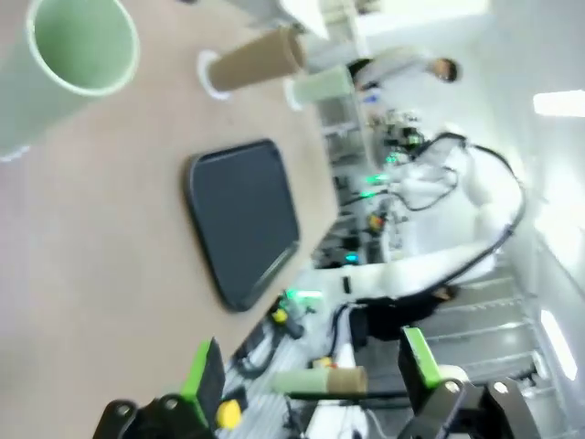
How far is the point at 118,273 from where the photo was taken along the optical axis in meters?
0.333

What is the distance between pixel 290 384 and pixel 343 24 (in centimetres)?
391.7

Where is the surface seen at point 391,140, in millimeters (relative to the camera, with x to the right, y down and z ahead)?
(352, -300, 1126)

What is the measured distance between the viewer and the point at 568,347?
7.262ft

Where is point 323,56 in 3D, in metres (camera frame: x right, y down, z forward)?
(0.383, -2.104, 3.802)

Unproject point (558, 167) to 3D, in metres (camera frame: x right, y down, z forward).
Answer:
(2.450, -0.527, 2.352)

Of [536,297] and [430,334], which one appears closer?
[536,297]

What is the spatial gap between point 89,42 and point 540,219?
3935 mm

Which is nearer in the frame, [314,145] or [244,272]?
[244,272]

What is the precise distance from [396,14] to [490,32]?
50.59 inches

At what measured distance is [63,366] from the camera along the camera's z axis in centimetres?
24.4

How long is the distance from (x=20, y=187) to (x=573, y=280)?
339.7 cm

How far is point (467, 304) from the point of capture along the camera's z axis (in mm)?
4035

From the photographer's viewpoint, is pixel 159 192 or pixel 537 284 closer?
pixel 159 192

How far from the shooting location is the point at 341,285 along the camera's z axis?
1021 millimetres

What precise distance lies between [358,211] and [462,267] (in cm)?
150.4

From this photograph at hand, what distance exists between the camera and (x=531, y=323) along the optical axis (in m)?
3.151

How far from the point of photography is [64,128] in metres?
0.283

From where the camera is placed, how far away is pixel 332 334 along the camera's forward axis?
52.53 inches

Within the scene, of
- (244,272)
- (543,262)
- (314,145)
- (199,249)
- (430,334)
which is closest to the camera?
(199,249)

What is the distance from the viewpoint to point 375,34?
138.93 inches

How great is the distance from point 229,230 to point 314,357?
2.560 ft

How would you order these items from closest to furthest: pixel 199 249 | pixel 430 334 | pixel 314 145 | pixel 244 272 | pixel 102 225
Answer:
pixel 102 225
pixel 199 249
pixel 244 272
pixel 314 145
pixel 430 334
